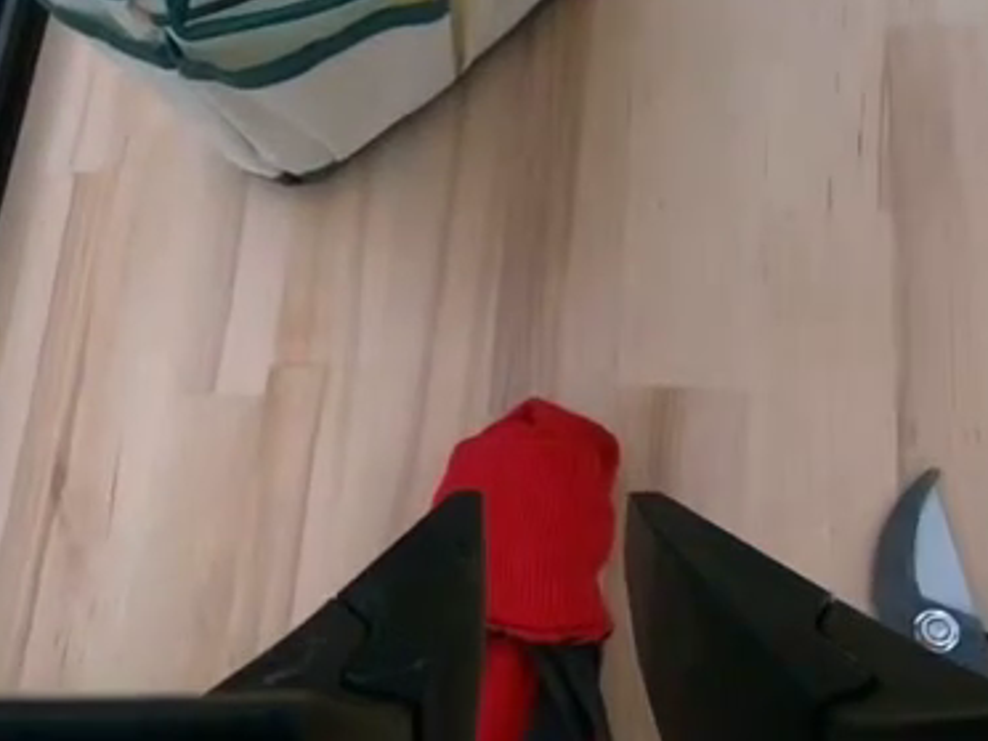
In the pointing direction, the distance still to close between the jaws and the red gloves @ (535,535) is 12.1 cm.
